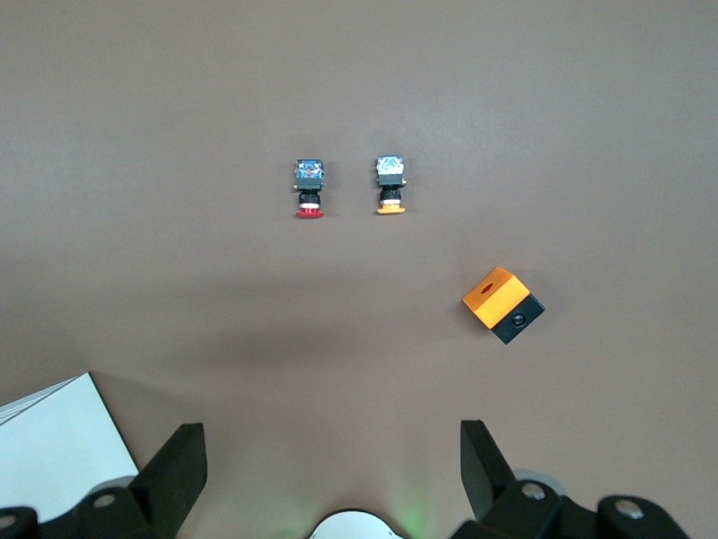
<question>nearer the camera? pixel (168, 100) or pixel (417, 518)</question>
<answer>pixel (168, 100)</answer>
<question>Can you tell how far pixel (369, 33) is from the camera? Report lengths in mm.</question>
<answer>582</answer>
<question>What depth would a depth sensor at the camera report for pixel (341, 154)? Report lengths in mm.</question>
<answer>611</answer>
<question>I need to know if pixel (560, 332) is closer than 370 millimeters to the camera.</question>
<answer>Nope.</answer>
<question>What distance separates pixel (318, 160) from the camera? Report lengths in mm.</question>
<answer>591</answer>
